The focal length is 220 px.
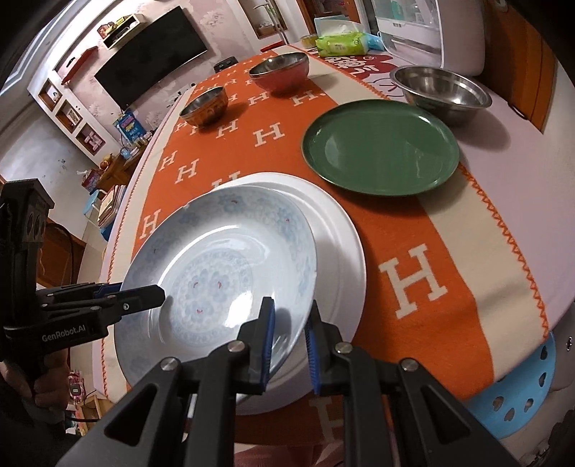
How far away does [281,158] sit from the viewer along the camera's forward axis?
0.839 ft

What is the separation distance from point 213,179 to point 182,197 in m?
0.06

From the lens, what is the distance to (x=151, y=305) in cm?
15.0

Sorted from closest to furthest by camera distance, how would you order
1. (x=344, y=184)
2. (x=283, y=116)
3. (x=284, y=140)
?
(x=344, y=184) < (x=284, y=140) < (x=283, y=116)

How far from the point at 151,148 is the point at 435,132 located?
644mm

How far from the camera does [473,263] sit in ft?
0.43

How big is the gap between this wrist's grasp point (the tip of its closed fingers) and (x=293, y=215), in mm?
58

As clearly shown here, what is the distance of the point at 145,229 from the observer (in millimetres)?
295

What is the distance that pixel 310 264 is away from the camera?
11.5 cm

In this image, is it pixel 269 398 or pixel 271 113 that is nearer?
pixel 269 398

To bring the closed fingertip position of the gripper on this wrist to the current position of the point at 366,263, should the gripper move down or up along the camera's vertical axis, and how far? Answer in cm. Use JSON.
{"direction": "up", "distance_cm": 2.4}

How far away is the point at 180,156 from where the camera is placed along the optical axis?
367 mm

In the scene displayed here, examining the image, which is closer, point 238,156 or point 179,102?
point 238,156

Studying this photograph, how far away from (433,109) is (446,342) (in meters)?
0.25

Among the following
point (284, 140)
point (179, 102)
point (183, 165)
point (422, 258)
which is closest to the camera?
point (422, 258)

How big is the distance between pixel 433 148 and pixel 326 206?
143 mm

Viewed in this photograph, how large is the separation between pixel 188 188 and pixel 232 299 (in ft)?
0.73

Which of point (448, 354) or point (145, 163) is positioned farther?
point (145, 163)

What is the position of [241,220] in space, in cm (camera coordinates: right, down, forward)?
(-3.9, -2.2, 17.8)

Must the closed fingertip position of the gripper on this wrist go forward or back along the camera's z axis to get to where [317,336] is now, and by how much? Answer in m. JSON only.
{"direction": "back", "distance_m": 0.043}

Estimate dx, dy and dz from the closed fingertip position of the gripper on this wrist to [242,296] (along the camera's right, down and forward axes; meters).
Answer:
(-0.033, -0.003, 0.017)

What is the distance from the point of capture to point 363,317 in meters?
0.15

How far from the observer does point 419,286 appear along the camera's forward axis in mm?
142

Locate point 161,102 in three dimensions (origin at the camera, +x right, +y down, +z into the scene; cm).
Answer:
(-132.0, -150.4, 161.8)

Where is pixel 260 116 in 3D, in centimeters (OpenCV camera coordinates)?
(-5.0, -22.8, 33.2)

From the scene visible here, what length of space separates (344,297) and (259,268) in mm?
62

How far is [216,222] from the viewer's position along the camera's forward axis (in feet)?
0.61
